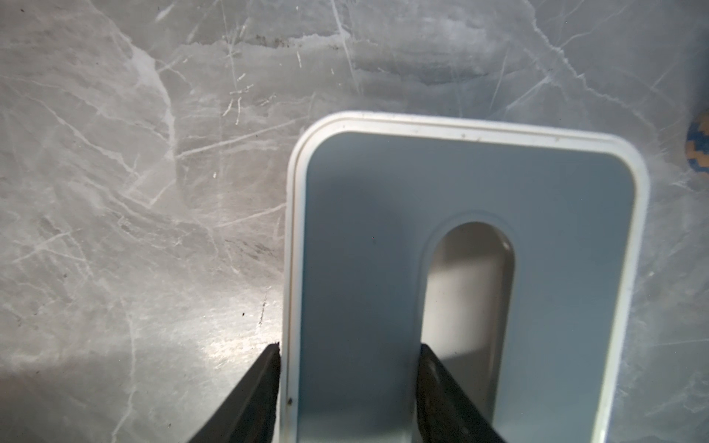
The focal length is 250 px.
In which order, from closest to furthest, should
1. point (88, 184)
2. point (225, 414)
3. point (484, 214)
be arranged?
point (225, 414) → point (484, 214) → point (88, 184)

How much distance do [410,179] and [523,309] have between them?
0.061 metres

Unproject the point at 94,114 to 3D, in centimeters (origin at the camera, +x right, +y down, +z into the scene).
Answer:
(-12.8, -4.8, 12.6)

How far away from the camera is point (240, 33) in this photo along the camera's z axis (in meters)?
0.127

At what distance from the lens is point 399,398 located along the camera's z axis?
3.44 inches

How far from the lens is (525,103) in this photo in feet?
0.468

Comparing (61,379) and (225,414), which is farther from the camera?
(61,379)

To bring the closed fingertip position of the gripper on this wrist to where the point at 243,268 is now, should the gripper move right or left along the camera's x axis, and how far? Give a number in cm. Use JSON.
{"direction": "left", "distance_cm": 5.9}

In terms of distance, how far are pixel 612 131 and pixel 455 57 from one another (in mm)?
105

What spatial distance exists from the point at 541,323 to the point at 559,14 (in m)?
0.157

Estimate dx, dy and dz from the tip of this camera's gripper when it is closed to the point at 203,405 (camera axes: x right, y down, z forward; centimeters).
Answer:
(-8.5, 5.3, 5.1)

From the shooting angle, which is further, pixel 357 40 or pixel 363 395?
pixel 357 40

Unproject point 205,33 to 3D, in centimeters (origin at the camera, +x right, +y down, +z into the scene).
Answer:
(-7.2, -8.7, 12.6)

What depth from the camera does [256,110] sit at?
132mm

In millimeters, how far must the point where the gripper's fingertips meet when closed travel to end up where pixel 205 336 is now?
95

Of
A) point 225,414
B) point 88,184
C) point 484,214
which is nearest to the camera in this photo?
point 225,414

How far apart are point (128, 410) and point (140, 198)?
11.5cm

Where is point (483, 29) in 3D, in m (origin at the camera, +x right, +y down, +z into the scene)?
(0.075, -0.096, 0.137)

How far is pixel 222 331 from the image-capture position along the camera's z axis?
14.2cm

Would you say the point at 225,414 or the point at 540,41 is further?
the point at 540,41

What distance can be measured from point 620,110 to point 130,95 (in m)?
0.274

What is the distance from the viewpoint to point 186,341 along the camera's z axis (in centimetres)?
14.1

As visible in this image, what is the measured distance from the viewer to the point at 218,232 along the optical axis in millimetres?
137

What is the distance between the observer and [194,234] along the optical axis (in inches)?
5.35

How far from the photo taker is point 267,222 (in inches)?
5.44

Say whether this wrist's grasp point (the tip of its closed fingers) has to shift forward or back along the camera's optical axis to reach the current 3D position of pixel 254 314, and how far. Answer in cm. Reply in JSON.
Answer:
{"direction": "forward", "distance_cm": 4.8}

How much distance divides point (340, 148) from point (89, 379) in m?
0.188
